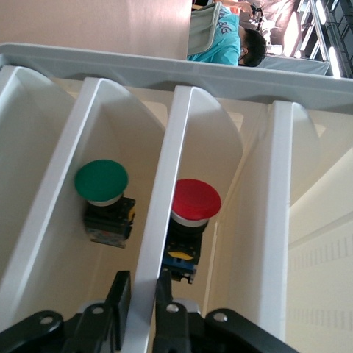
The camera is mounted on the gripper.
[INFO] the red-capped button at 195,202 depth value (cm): 19.3
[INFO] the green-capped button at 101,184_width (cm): 3.8
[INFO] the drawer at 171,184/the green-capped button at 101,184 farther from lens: green-capped button
